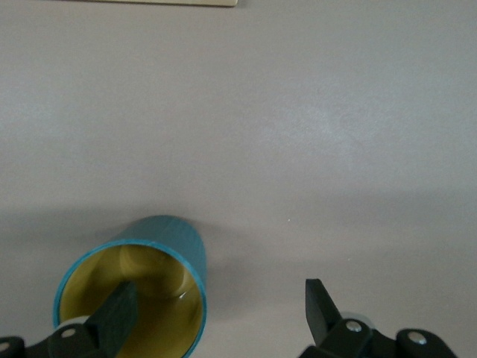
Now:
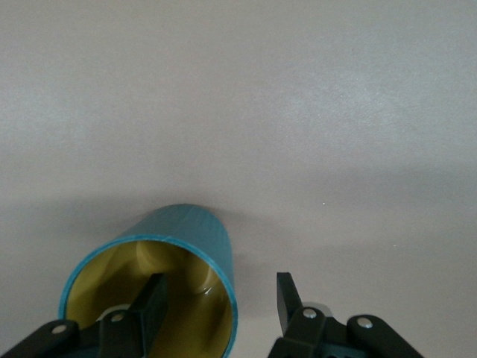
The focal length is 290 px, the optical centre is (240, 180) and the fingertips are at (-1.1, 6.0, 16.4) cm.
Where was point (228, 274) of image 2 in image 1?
[202, 279]
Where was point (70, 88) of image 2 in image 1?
[69, 107]
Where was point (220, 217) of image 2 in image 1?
[198, 228]
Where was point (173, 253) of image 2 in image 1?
[153, 257]
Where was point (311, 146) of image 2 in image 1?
[279, 170]
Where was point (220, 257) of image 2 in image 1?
[197, 263]
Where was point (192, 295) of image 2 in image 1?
[167, 299]
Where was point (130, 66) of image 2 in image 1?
[124, 92]
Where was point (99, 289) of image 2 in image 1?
[86, 291]
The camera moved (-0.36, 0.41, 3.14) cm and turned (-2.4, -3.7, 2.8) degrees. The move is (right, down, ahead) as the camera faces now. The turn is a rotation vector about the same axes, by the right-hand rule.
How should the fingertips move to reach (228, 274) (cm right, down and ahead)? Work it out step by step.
Match in image 1: (202, 279)
Lens distortion: small
Corrected for the turn = (202, 279) rotated by (2.4, 3.7, -2.8) degrees = (226, 266)
Disparity in y = 266 - 274 = -8 px, too small to triangulate
Estimated depth ≈ 13.7 cm
Right of the camera = (x - centre x) × depth / focal length = (228 - 240) × 13.7 / 290 = -0.6 cm
Down from the camera = (y - centre y) × depth / focal length = (274 - 180) × 13.7 / 290 = 4.4 cm
From the fingertips = (right, down, depth) - fingertips = (-0.6, 4.4, 13.7) - (-1.1, 6.0, 16.4) = (0.5, -1.6, -2.7) cm
Would closing now pinch that exact spot? maybe
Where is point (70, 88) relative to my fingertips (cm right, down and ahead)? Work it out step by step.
Match in image 1: (69, 107)
Lens distortion: small
Corrected for the turn = (69, 107) rotated by (2.4, 3.7, -2.8) degrees = (88, 105)
Disparity in x = 88 - 70 = 18 px
Pixels from centre = 88 - 240 = -152 px
Depth = (focal length × move right - pixels from centre × move ahead) / disparity = (290 × (-0.36) - (-152) × 3.14) / 18 = (-104.4 - (-477.28)) / 18 = 372.88 / 18 = 20.7 cm
Right of the camera ≈ -12.3 cm
Down from the camera ≈ -6.6 cm
From the fingertips = (right, down, depth) - fingertips = (-12.3, -6.6, 20.7) - (-1.1, 6.0, 16.4) = (-11.2, -12.6, 4.3) cm
Would closing now pinch that exact spot? no
